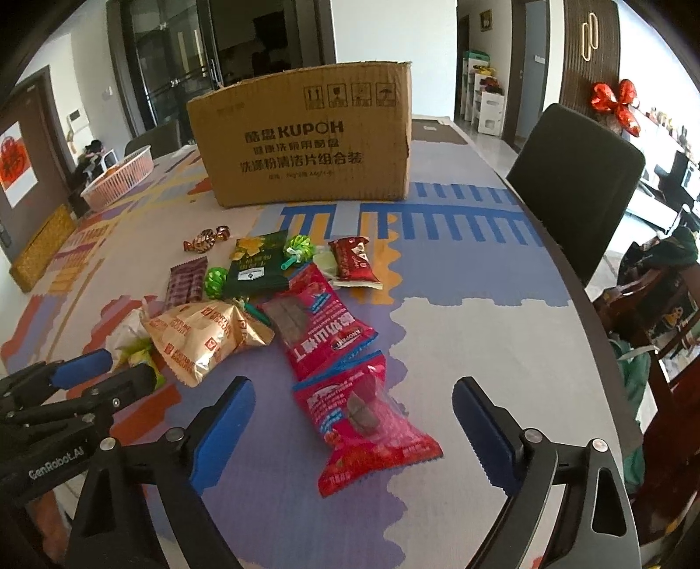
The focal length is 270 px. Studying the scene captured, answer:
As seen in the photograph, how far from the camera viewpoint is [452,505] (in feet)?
0.340

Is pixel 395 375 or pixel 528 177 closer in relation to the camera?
pixel 395 375

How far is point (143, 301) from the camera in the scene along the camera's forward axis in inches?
8.47

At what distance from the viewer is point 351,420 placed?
114 mm

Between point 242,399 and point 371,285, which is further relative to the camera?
point 371,285

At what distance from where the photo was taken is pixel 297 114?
0.664 feet

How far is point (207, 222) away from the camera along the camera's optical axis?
0.948 ft

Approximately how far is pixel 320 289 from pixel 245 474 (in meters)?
0.128

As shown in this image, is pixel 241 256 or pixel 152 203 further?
pixel 152 203

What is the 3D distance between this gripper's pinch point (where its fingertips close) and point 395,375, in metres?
0.038

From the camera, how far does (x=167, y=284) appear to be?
226mm

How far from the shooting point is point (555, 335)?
16.1cm

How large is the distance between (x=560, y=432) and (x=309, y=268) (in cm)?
21.2

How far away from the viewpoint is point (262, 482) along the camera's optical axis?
0.118 m

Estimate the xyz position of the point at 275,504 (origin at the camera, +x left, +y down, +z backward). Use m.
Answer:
(0.042, 0.109, -0.110)

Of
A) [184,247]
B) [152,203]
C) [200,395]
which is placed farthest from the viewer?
[152,203]

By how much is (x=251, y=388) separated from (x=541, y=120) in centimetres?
86.9

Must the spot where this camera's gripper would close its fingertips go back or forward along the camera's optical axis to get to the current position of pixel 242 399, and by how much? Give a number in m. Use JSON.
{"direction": "back", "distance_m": 0.032}

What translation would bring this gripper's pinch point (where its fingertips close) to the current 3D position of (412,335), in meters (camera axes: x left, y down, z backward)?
(-0.038, -0.014, -0.046)

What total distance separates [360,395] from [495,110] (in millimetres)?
3731

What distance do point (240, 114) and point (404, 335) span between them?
252mm

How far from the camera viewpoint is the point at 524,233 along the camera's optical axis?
23.6 centimetres

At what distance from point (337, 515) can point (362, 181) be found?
27.9 cm

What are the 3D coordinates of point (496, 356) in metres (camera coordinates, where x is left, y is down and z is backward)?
(-0.094, 0.037, -0.158)

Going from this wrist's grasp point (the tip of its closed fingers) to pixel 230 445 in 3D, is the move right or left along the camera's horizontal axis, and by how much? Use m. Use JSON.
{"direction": "left", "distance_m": 0.046}

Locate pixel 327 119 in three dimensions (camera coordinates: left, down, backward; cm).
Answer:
(2.5, -16.6, -20.6)

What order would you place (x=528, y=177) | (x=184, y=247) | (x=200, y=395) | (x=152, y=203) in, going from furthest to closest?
(x=528, y=177), (x=152, y=203), (x=184, y=247), (x=200, y=395)
